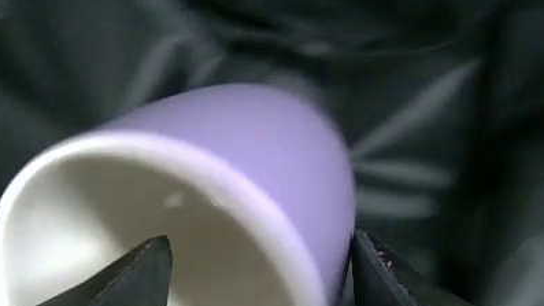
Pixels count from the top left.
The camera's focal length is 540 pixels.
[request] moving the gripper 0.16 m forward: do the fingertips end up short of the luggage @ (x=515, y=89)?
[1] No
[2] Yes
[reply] 1
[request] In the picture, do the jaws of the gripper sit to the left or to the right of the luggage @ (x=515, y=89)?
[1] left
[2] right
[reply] 1
